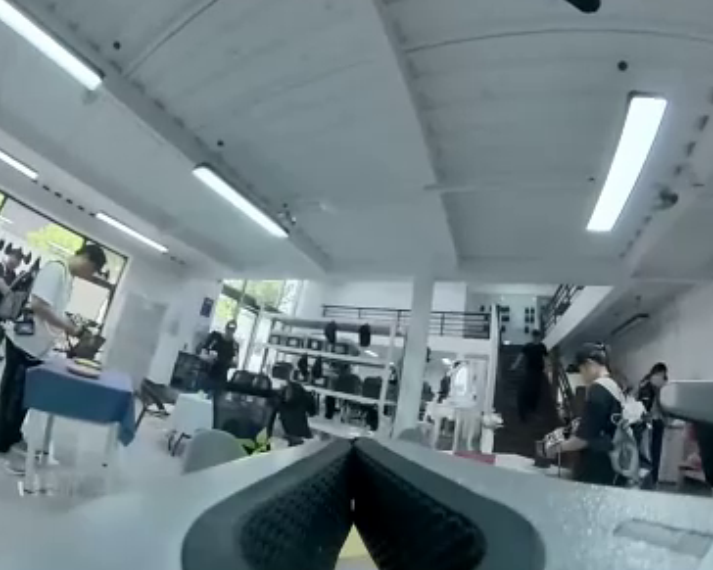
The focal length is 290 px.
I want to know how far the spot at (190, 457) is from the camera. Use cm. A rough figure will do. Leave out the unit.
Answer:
107
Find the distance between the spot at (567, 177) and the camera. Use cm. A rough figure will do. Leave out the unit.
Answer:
204
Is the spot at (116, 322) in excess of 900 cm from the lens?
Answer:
No.
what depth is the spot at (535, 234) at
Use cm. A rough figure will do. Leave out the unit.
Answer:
288
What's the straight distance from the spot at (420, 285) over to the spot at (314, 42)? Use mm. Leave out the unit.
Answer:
2985
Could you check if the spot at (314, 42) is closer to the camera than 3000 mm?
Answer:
Yes.
